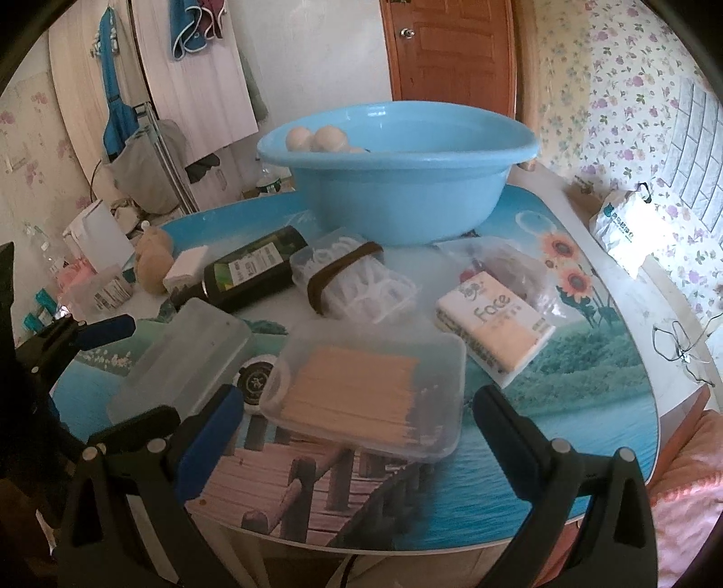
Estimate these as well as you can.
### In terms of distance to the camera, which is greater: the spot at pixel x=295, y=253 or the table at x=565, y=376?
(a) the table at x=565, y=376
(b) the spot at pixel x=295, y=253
b

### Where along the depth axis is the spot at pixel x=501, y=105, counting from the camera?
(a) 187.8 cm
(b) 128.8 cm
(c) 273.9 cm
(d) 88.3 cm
b

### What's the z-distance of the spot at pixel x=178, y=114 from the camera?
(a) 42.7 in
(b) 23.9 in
b

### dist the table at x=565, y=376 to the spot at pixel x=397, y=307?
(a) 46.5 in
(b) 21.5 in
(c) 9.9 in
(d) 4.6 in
d

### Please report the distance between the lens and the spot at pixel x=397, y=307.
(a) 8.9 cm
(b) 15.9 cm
b

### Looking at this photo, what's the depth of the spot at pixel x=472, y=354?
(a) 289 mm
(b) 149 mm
b

